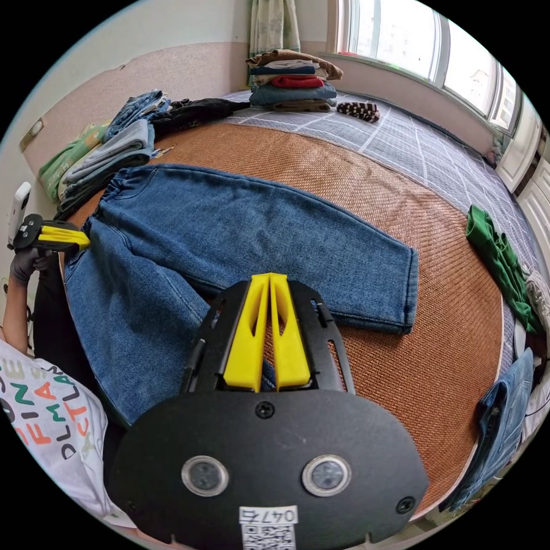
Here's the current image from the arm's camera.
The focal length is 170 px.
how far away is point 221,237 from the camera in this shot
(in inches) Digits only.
12.4

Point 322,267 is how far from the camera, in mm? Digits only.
285

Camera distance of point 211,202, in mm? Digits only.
367

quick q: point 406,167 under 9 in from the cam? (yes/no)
no

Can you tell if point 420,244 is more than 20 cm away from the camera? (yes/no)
yes

